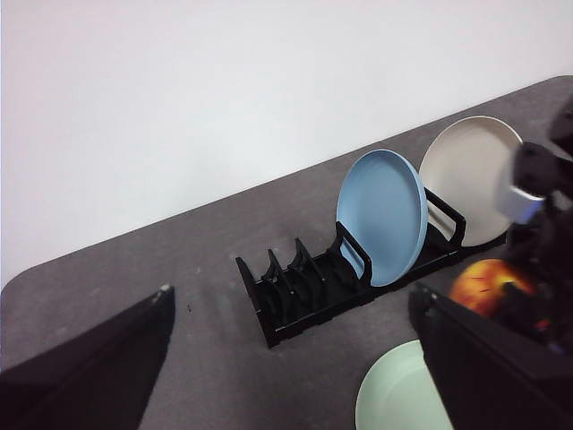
(1) Guess how far the green plate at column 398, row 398 is from the lens. I need it in centimeters. A rough figure will do. Digits only.
Solution: 49
(2) gripper to the green plate: go left or go right?
Solution: right
